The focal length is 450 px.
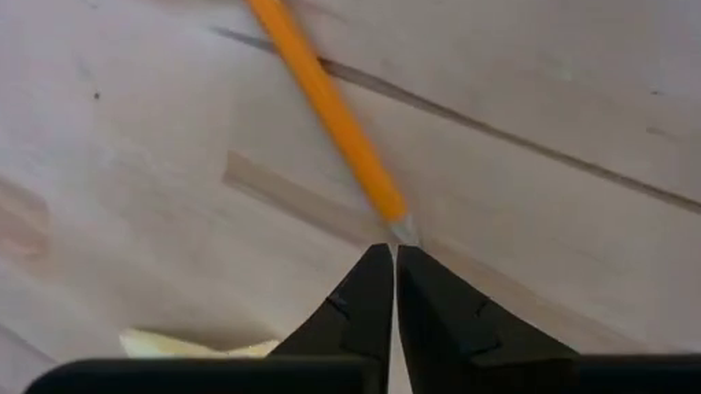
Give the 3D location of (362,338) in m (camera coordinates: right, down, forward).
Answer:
(0.002, 0.020, 0.063)

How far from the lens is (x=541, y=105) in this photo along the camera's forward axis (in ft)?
0.322

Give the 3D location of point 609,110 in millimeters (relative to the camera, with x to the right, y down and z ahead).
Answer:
(55, -18, 93)

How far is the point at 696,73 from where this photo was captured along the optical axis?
0.279 feet

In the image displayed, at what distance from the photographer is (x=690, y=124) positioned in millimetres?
88

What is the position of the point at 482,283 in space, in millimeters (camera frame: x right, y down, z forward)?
(34, 23, 116)

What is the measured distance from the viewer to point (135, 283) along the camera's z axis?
0.176m

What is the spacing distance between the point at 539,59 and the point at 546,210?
3.5 cm

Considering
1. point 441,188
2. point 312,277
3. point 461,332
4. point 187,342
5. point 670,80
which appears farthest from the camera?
point 187,342

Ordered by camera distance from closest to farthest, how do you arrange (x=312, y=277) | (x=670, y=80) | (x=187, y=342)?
1. (x=670, y=80)
2. (x=312, y=277)
3. (x=187, y=342)

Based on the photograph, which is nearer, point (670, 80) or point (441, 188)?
point (670, 80)

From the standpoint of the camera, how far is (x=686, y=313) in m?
0.098

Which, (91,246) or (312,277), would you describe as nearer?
(312,277)

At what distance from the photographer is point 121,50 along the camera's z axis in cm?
14.3

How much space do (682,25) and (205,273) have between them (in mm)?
150

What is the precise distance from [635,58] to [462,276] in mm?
64

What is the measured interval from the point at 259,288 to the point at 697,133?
12.5cm

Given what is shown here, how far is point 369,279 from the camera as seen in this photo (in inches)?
3.31

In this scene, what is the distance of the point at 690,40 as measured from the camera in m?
0.084

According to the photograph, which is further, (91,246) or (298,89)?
(91,246)

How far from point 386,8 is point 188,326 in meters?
0.133

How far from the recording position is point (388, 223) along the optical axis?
12.1cm

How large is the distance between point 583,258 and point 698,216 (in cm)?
2.4
